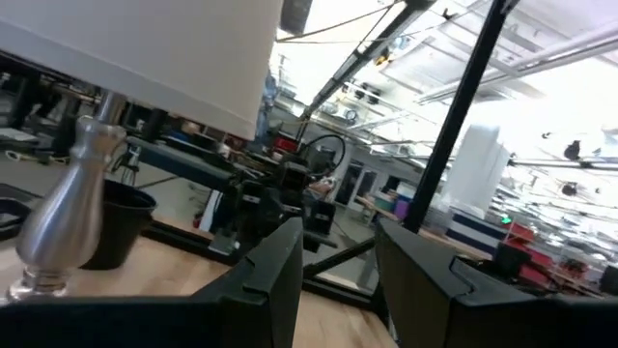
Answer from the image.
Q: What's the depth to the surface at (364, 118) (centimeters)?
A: Around 552.6 centimeters.
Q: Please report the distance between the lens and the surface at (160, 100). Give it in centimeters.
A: It's 20.0 centimeters away.
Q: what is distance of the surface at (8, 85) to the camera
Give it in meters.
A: 3.697 meters from the camera.
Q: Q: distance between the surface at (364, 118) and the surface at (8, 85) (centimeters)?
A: About 490.6 centimeters apart.
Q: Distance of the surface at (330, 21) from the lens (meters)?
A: I'd say 4.099 meters.
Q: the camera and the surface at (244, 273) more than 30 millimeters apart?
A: yep
